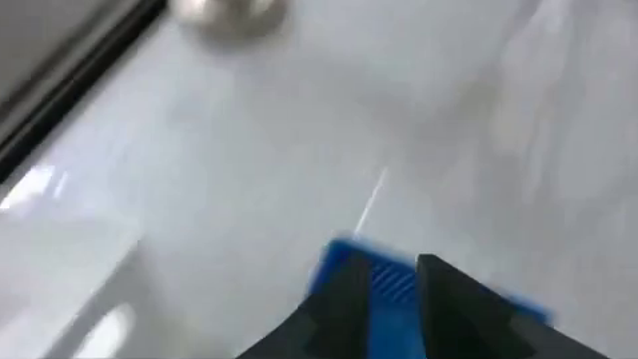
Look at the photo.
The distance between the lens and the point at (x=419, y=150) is 43 centimetres.
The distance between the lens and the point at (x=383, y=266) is 32 centimetres.
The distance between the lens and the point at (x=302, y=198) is 41 centimetres.
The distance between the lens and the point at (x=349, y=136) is 44 centimetres.
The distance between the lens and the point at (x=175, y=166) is 44 centimetres.
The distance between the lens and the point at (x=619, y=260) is 35 centimetres.
